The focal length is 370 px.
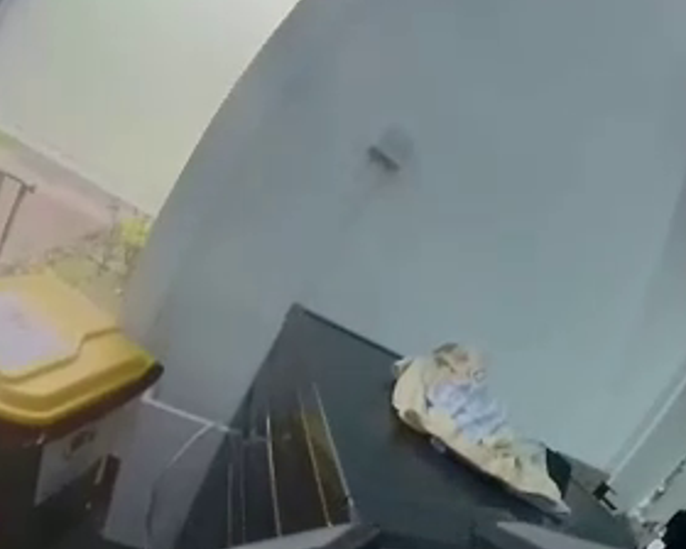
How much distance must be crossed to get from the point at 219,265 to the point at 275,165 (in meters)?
0.26

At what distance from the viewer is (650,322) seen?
1.27 m

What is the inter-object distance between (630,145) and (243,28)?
125.0 centimetres

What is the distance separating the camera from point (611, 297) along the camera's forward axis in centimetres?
117.0

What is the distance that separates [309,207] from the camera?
35.19 inches

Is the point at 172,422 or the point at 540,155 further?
the point at 540,155

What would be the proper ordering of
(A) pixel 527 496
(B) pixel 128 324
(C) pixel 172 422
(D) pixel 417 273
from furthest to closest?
(D) pixel 417 273 > (B) pixel 128 324 > (C) pixel 172 422 > (A) pixel 527 496

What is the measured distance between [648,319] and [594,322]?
382 mm

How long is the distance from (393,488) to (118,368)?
2.171 feet

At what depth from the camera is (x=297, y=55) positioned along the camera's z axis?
2.623ft

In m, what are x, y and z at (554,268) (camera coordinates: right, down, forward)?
(0.677, -0.040, 1.075)

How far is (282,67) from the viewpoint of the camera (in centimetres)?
80.0

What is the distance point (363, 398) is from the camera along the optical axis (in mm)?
444

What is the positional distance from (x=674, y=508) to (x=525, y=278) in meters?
4.52

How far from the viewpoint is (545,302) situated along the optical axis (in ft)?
3.61

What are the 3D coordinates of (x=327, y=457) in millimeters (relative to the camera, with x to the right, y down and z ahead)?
(-19, 159, 303)

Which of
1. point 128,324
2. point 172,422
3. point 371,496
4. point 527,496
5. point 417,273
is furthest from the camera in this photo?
point 417,273

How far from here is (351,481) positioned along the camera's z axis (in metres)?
0.27

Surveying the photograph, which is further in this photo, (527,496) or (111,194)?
(111,194)

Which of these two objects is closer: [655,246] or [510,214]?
[510,214]

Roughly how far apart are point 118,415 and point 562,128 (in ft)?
4.50

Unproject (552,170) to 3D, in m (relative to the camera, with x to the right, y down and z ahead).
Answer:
(0.599, -0.331, 0.982)

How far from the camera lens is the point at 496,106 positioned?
908mm
